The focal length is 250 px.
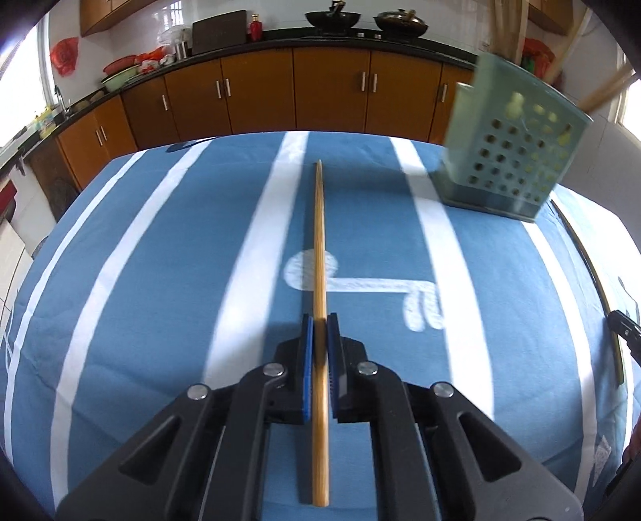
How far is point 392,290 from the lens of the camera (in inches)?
5.71

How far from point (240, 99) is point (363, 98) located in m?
0.65

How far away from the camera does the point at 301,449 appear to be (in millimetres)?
90

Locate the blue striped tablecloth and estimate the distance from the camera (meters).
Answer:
[160,281], 0.147 meters

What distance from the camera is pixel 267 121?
3.874 ft

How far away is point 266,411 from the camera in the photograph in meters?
0.06

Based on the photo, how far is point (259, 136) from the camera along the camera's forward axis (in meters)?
0.28

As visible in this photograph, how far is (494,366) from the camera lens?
0.11 metres

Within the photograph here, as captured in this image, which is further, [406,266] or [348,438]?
[406,266]

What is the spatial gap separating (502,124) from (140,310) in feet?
0.97

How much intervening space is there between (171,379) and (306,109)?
1.34 metres

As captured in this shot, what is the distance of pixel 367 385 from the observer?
0.07 metres

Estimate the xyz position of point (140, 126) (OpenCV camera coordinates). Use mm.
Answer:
(-1180, -889, 1117)

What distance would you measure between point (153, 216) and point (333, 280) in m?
0.18

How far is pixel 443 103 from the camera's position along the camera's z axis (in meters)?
1.01

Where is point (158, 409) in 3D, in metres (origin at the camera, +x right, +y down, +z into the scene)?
(-0.088, 0.081, 0.094)

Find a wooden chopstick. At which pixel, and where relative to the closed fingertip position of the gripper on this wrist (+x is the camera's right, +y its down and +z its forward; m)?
[319, 241], offset (0.000, -0.048, 0.031)

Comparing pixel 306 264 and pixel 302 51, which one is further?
pixel 302 51

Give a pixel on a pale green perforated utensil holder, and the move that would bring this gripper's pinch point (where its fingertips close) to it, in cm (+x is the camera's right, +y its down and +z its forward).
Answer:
(509, 148), offset (15.6, -12.8, 1.1)

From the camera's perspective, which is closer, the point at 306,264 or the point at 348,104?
the point at 306,264
